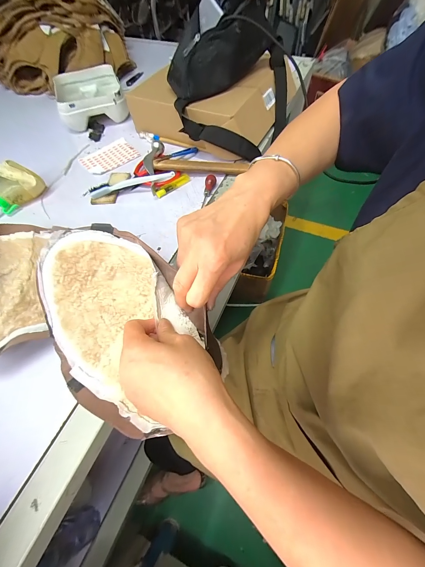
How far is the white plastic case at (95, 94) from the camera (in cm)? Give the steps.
Opposite edges: (57, 107), (122, 91)
Physical size ≈ 17.5 cm
Apparent size = √((122 - 57)² + (107 - 91)²) = 67 px
Focal length ≈ 230 px
Distance from the camera = focal length × physical size / apparent size = 230 × 17.5 / 67 = 60.1 cm
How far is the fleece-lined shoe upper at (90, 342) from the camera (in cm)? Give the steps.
Opposite edges: (123, 231), (123, 434)
Physical size ≈ 25.2 cm
Apparent size = 434 - 231 = 203 px
Distance from the camera = focal length × physical size / apparent size = 230 × 25.2 / 203 = 28.6 cm
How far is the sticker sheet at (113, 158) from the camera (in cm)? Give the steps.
Opposite edges: (86, 169), (133, 146)
Physical size ≈ 12.0 cm
Apparent size = √((133 - 86)² + (169 - 146)²) = 52 px
Distance from the camera = focal length × physical size / apparent size = 230 × 12.0 / 52 = 53.1 cm
